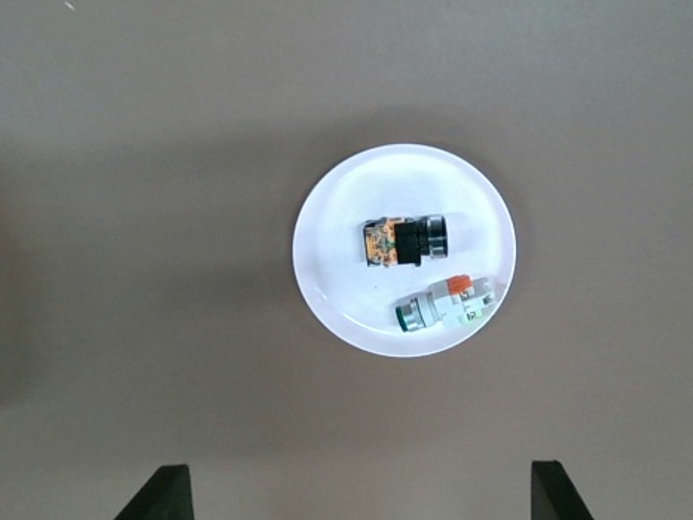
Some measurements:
farthest of the switch at x=403, y=241 and the spot at pixel x=327, y=495: the spot at pixel x=327, y=495
farthest of the spot at pixel x=458, y=336 and the spot at pixel x=78, y=470: the spot at pixel x=78, y=470
the spot at pixel x=15, y=9 camera range: 461 millimetres
range to the spot at pixel x=46, y=164: 495 millimetres
the spot at pixel x=211, y=236 z distance from camera: 502 millimetres
the spot at pixel x=466, y=367 distance to camera: 519 millimetres
distance between the switch at x=403, y=241 and the spot at pixel x=466, y=367: 142 millimetres
